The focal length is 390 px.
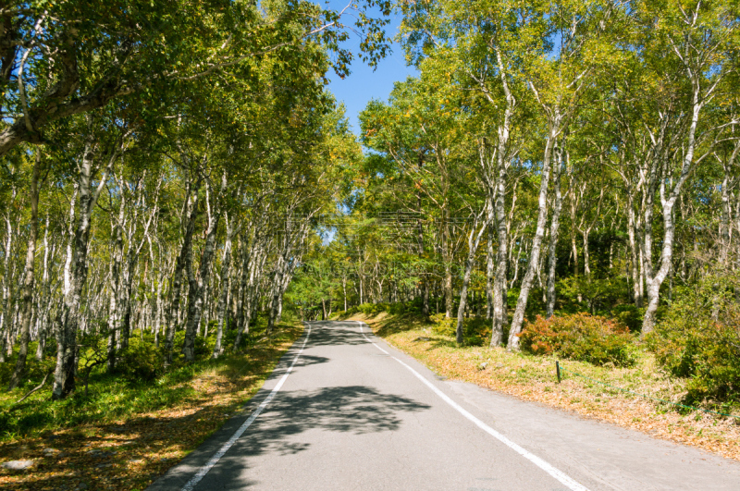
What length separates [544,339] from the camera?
518 inches

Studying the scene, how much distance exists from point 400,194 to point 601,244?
979 inches

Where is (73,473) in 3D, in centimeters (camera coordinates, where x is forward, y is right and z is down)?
(454, -347, 268)

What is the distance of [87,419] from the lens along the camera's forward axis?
22.8 ft

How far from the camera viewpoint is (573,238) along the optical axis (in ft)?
87.6

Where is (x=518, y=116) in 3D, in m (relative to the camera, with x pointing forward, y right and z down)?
(15.70, 6.01, -5.25)

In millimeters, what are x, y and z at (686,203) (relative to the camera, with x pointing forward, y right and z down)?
(30938, 25287, -3322)

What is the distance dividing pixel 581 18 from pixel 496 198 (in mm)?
7104

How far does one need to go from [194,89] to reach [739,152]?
74.9 ft

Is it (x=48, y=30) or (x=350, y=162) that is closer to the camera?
(x=48, y=30)

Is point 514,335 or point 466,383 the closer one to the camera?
point 466,383

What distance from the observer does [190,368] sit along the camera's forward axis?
1256 centimetres

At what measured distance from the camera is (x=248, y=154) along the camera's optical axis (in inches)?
585

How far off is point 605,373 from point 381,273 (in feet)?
126

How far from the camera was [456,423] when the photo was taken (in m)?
6.33

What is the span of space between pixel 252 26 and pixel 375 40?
245 cm

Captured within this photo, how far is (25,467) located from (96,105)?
15.5 feet

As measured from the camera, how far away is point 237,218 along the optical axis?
17219mm

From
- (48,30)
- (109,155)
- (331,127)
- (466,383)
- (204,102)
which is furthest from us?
(331,127)

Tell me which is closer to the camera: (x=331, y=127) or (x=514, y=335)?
(x=514, y=335)

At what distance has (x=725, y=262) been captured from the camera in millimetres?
7602

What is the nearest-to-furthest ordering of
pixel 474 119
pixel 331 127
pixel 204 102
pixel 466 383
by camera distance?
pixel 204 102 → pixel 466 383 → pixel 474 119 → pixel 331 127

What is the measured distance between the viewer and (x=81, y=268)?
947cm
